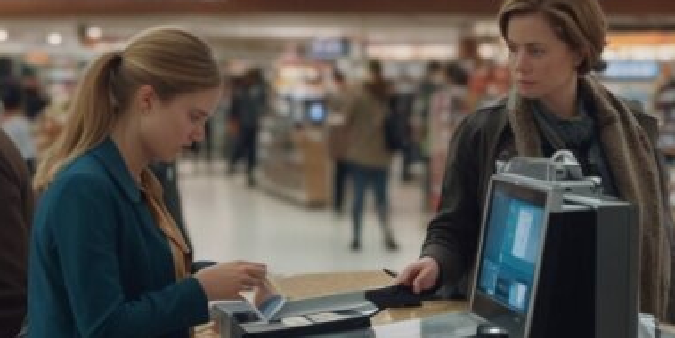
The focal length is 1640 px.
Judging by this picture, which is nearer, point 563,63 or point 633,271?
point 633,271

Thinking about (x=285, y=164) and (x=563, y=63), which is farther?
(x=285, y=164)

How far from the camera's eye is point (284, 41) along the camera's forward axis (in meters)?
34.4

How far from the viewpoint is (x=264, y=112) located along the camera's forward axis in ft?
80.8

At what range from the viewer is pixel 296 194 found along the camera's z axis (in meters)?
19.7

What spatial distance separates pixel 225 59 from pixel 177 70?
32130mm

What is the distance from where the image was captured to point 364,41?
2821 cm

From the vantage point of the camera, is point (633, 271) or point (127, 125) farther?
point (127, 125)

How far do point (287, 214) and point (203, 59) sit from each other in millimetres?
15144

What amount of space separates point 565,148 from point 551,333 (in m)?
1.26

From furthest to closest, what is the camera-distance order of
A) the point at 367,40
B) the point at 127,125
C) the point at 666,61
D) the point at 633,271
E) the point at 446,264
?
1. the point at 367,40
2. the point at 666,61
3. the point at 446,264
4. the point at 127,125
5. the point at 633,271

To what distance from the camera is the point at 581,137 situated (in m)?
3.68

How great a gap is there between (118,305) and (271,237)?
12338mm

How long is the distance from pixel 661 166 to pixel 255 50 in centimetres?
3210

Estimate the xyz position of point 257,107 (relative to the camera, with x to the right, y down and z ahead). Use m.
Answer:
(-1.18, -0.90, 24.00)

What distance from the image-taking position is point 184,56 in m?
2.79

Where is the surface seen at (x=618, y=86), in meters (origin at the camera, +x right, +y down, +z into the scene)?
(3.16, -0.93, 18.75)

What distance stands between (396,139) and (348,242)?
119cm

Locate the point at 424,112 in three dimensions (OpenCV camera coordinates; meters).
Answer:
(1.25, -0.80, 23.64)

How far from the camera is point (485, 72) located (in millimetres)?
17900

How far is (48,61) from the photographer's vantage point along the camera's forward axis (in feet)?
114

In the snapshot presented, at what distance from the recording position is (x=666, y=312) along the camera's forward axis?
12.8ft

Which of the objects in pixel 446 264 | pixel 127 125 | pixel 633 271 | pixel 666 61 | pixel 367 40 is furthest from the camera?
pixel 367 40
